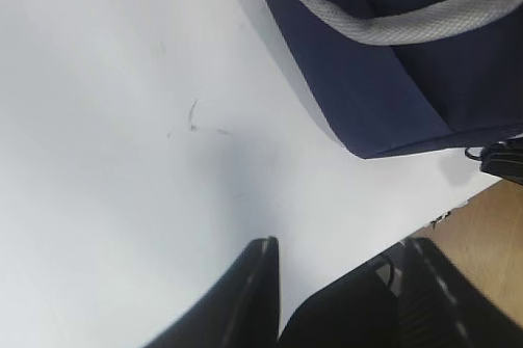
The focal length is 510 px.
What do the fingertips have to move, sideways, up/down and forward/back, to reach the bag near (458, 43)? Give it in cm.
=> 5.7 cm right, 2.8 cm up and 14.6 cm forward from the fingertips.
